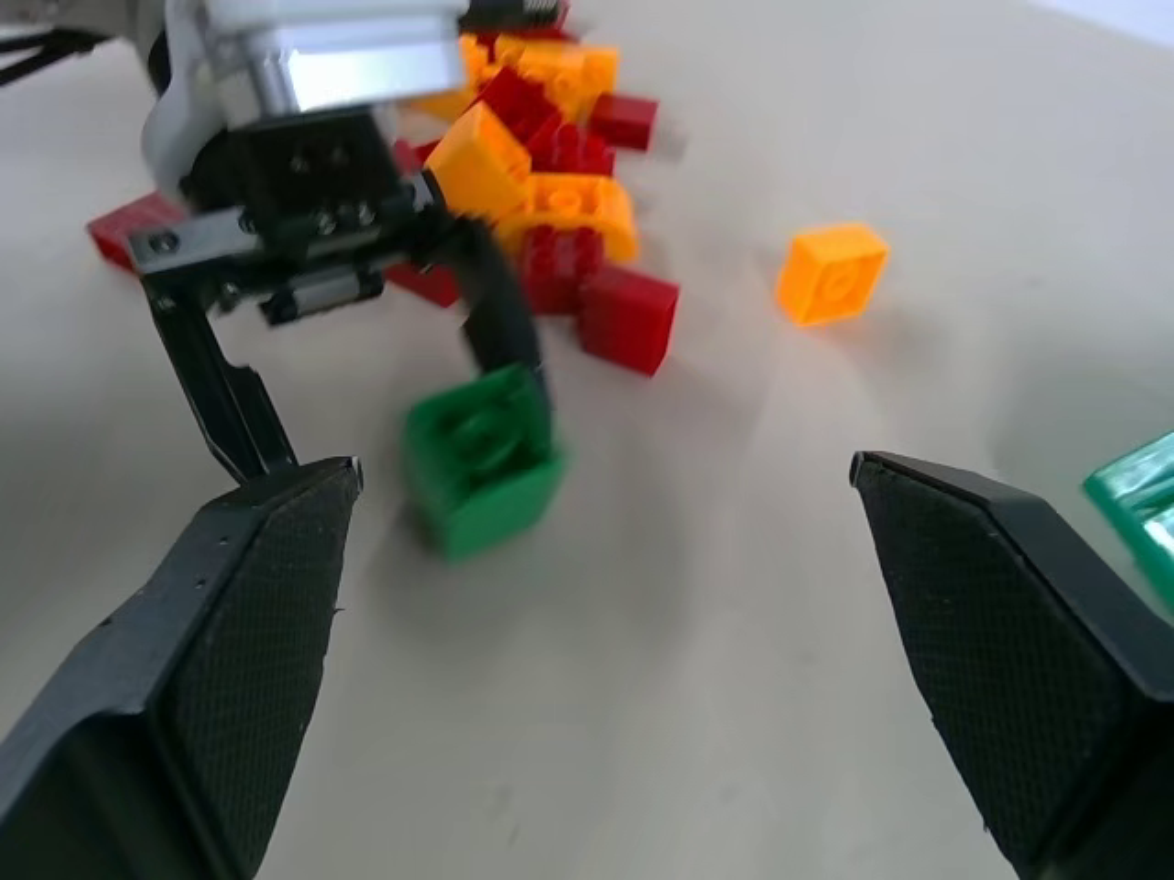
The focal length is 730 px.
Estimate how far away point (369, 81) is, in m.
0.15
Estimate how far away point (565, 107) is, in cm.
37.0
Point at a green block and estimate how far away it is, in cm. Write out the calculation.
Position in the image: (483, 457)
Endpoints: (454, 390), (512, 535)
Span in pixels = sqrt((512 - 454)**2 + (535 - 390)**2) = 156 px
Actual span ~ 4.5 cm
Depth = focal length * actual span / span in pixels = 730 * 4.5 / 156 = 21.1 cm
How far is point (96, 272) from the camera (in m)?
0.29
